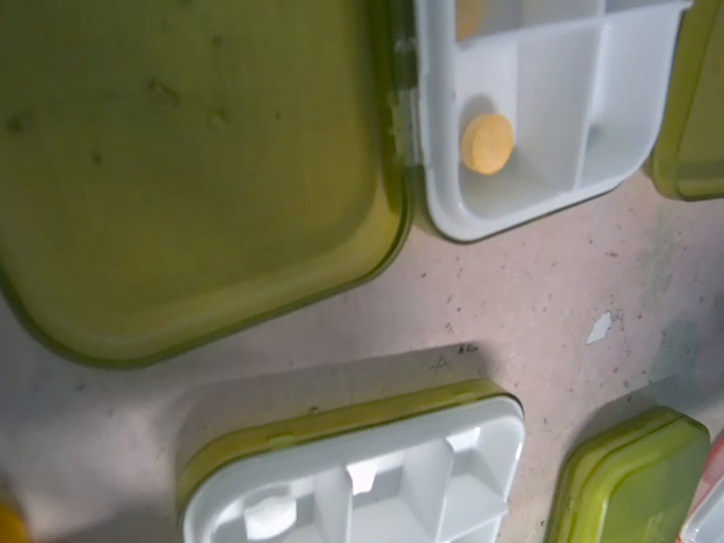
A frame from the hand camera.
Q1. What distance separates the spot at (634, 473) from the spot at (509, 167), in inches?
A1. About 5.2 in, straight-line.

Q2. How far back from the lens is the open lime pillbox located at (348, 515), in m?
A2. 0.093 m, roughly.

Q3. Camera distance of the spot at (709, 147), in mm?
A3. The depth is 139 mm.

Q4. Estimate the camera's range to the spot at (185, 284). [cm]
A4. It's roughly 7.7 cm from the lens.

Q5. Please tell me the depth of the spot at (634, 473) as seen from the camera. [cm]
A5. Estimated at 15.4 cm.

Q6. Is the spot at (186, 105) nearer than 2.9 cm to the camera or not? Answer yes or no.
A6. No.

